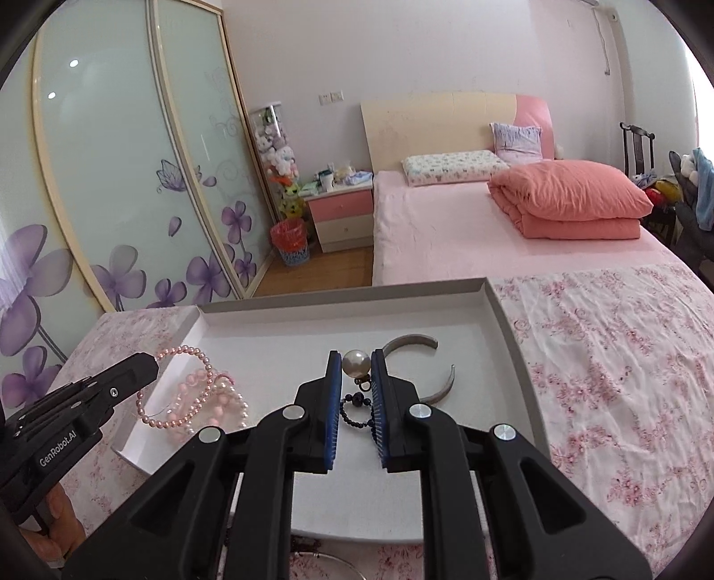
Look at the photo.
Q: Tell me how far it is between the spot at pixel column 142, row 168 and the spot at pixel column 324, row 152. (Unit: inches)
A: ~53.5 inches
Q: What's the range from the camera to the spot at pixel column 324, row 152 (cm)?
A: Estimated at 191.5 centimetres.
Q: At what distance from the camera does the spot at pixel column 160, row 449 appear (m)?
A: It's about 0.173 metres away.
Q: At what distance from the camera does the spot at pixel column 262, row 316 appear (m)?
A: Maybe 0.290 metres.
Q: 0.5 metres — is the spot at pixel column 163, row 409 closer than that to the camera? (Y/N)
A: Y
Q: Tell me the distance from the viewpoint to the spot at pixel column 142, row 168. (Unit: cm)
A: Maybe 88.4 centimetres.
